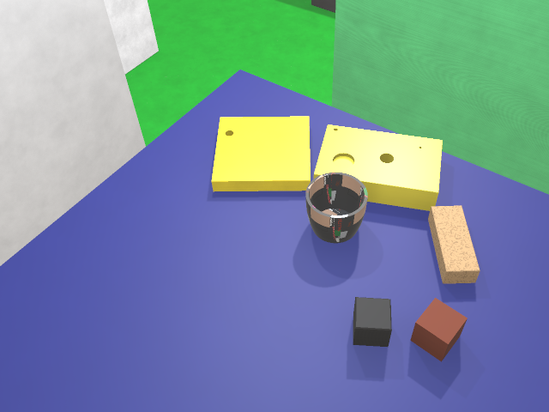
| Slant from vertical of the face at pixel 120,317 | 90 deg |
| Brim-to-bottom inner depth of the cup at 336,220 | 6.0 centimeters |
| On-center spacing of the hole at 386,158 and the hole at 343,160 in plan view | 6.1 centimeters |
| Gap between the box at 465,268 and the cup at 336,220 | 9.0 centimeters |
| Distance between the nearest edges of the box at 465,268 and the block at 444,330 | 5.1 centimeters |
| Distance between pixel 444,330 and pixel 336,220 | 18.3 centimeters |
